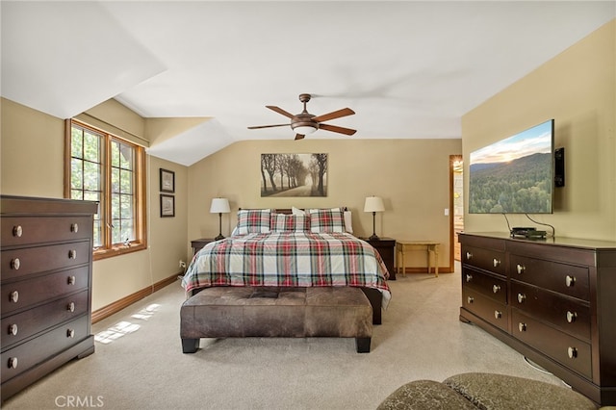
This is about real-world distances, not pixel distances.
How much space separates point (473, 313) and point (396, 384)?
1344mm

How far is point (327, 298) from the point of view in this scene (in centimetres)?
229

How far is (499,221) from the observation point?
3049 millimetres

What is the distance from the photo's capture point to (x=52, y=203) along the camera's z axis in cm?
188

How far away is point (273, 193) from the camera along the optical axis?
5.12 meters

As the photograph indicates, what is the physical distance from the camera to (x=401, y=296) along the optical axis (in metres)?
3.69

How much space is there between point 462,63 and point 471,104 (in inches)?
44.4

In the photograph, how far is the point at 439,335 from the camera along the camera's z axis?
255 centimetres

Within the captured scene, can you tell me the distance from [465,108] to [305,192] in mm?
2737

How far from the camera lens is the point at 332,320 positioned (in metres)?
2.18

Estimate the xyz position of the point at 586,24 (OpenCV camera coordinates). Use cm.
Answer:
(196, -127, 199)

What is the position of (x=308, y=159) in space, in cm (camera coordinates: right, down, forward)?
(1, -83, 512)

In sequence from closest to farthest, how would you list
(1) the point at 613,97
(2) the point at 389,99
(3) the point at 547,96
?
(1) the point at 613,97
(3) the point at 547,96
(2) the point at 389,99

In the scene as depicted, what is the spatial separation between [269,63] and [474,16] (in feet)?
5.15

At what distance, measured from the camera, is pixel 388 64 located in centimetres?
250

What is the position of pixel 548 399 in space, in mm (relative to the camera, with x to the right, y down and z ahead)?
(707, 574, 832)

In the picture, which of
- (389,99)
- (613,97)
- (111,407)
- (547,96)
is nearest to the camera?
(111,407)

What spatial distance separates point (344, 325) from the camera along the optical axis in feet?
7.13

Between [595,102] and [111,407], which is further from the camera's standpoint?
[595,102]

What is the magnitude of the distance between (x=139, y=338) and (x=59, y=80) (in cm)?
220

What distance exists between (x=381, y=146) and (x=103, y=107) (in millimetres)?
4134

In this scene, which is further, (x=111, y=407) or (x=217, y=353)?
(x=217, y=353)

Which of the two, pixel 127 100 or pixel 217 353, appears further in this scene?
pixel 127 100
